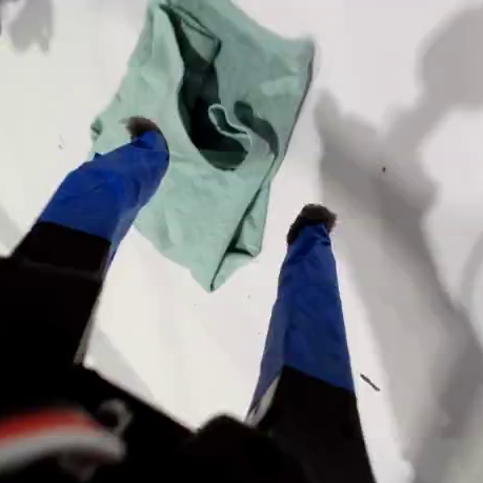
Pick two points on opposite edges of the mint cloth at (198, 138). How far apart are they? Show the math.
Physical span: about 18.2 cm
Edge pixels: (151, 240), (254, 21)
Span in the image = sqrt((254 - 151)^2 + (240 - 21)^2) = 242 px
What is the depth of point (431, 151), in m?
0.293
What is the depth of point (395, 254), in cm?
31.7
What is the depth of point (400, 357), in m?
0.327
